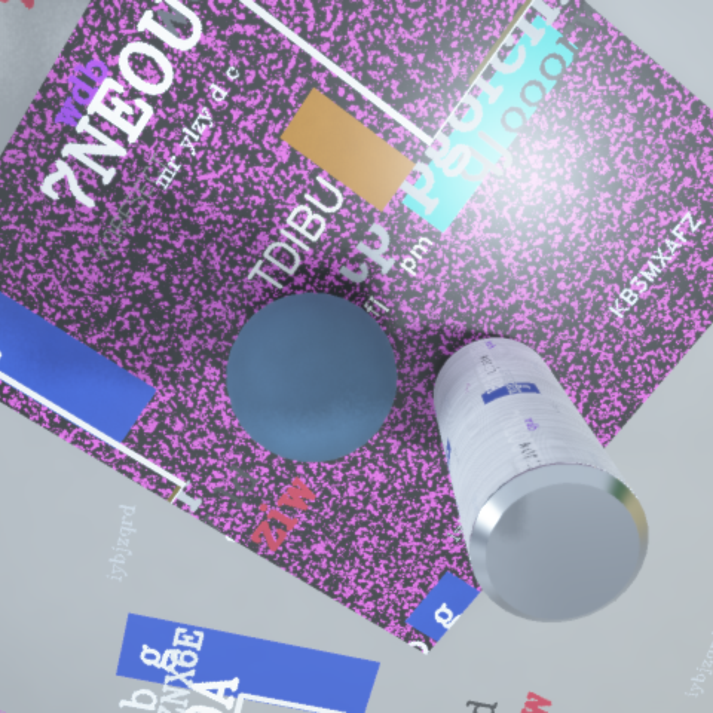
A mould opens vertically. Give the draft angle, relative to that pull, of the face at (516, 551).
90°
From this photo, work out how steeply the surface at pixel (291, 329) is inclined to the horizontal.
52°
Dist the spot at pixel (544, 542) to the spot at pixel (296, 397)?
4.1 in
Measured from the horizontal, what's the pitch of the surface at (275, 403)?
22°
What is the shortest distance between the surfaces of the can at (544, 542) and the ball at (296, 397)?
0.8 in
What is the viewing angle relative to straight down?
18°
